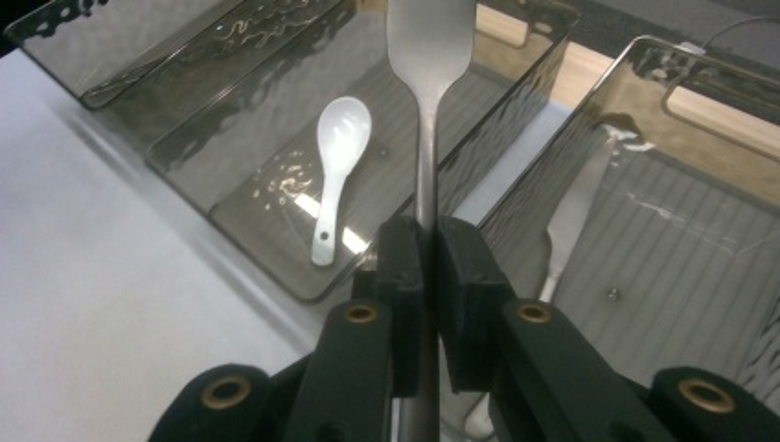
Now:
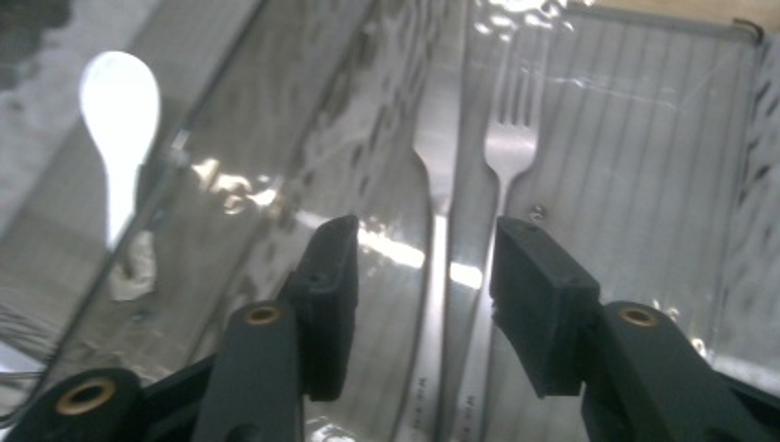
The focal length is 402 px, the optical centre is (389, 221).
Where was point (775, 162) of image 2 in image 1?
out of view
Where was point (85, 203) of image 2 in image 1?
[296, 187]
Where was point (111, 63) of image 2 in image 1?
[343, 103]
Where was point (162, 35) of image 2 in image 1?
[372, 89]
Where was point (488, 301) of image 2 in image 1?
hidden
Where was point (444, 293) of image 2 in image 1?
hidden
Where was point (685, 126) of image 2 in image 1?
[736, 269]
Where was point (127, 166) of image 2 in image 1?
[340, 174]
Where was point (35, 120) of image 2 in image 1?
[284, 124]
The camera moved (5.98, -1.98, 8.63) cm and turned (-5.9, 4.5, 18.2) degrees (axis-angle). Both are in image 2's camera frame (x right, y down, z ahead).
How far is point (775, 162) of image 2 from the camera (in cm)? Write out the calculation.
In image 1: out of view, so can't triangulate
Depth by eye ~ 15.2 cm
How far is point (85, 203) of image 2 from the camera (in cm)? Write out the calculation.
In image 1: (296, 187)
Lens distortion: small
Corrected for the turn = (296, 187) rotated by (5.9, -4.5, -18.2) degrees = (249, 181)
Shift in x = 249 - 85 = 164 px
Pixels from centre = 249 - 389 = -140 px
Depth = (focal length * move right - pixels from centre * move ahead) / shift = (402 * 5.98 - (-140) * 8.63) / 164 = (2403.96 - (-1208.2)) / 164 = 3612.16 / 164 = 22.0 cm
